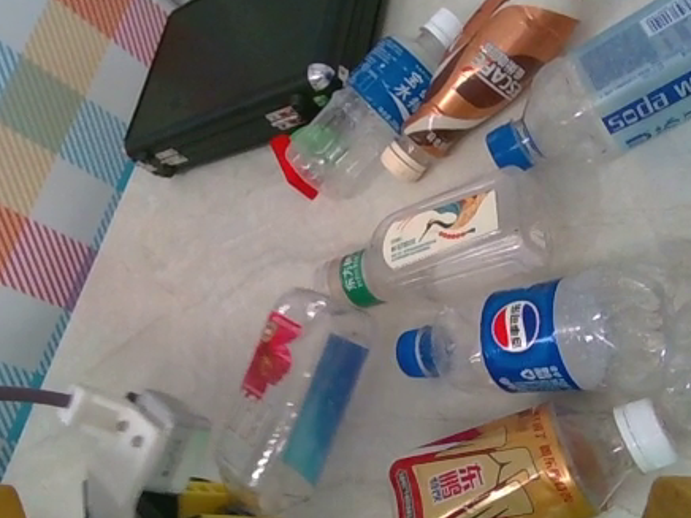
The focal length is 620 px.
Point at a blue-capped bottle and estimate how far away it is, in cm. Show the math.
Location: (585, 331)
Edges: (533, 391), (534, 286)
Size in the image = √((534 - 533)² + (391 - 286)²) = 105 px
Actual size ≈ 5.3 cm
Depth = focal length × actual size / size in the image = 620 × 5.3 / 105 = 31.3 cm
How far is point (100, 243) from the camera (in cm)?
83.0
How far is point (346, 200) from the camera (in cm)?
51.2
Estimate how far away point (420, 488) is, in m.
0.306
